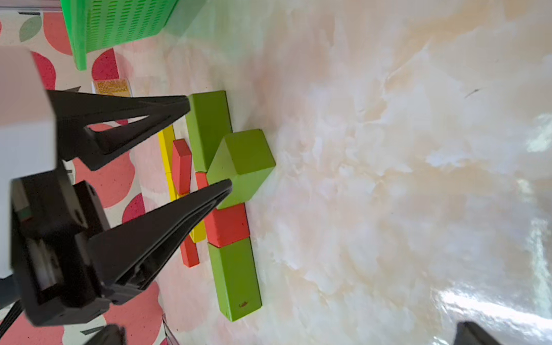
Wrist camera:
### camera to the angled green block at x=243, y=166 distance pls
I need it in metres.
0.236 m.

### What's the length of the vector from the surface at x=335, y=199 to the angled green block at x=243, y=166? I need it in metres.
0.072 m.

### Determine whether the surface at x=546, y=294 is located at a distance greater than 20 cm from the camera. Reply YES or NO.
NO.

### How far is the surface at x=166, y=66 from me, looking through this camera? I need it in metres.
0.430 m.

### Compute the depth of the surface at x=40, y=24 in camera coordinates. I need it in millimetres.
764 mm.

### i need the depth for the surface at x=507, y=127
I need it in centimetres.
11.1 cm.

